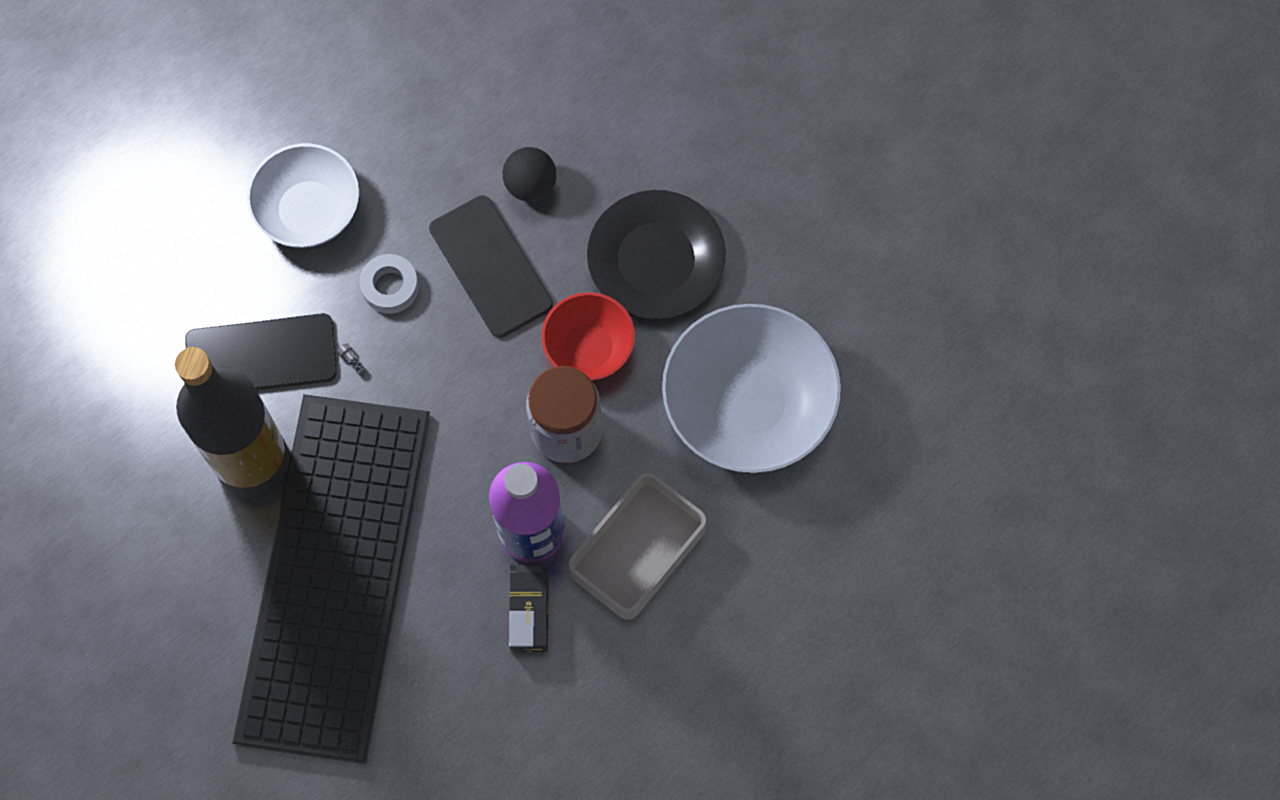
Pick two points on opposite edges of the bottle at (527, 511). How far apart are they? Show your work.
Real size: about 6.5 cm
Endpoints: (494, 519), (561, 505)
Apparent size = sqrt((561 - 494)^2 + (519 - 505)^2) = 68 px
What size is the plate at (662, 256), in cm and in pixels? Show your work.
Real size: about 14.0 cm
Endpoints: (602, 214), (711, 291)
Apparent size = sqrt((711 - 602)^2 + (291 - 214)^2) = 133 px
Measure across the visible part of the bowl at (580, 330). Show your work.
Real size: about 9.3 cm
Endpoints: (546, 318), (631, 350)
Apparent size = sqrt((631 - 546)^2 + (350 - 318)^2) = 91 px
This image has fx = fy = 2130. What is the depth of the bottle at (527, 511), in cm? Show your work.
Depth = focal length * real size / apparent size = 2130 * 6.5 / 68 = 203.6 cm
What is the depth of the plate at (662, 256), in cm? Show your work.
Depth = focal length * real size / apparent size = 2130 * 14.0 / 133 = 224.2 cm
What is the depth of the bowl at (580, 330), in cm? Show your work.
Depth = focal length * real size / apparent size = 2130 * 9.3 / 91 = 217.7 cm
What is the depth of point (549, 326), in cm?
216.7
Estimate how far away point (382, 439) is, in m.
2.140
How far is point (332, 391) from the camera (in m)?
2.174
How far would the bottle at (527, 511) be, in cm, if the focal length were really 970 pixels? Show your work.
Depth = focal length * real size / apparent size = 970 * 6.5 / 68 = 92.7 cm
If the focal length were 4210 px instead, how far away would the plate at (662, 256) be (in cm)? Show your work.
Depth = focal length * real size / apparent size = 4210 * 14.0 / 133 = 443.2 cm
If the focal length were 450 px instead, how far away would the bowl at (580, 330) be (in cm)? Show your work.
Depth = focal length * real size / apparent size = 450 * 9.3 / 91 = 46.0 cm
